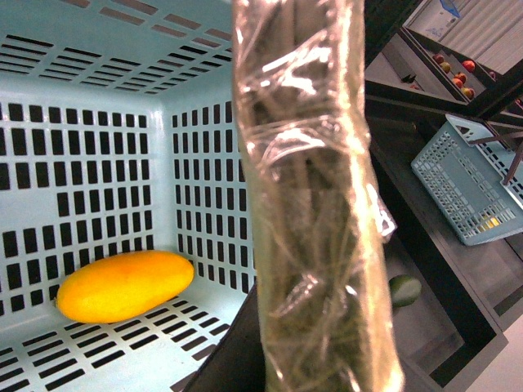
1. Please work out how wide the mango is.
59 mm
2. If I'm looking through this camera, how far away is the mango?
290 mm
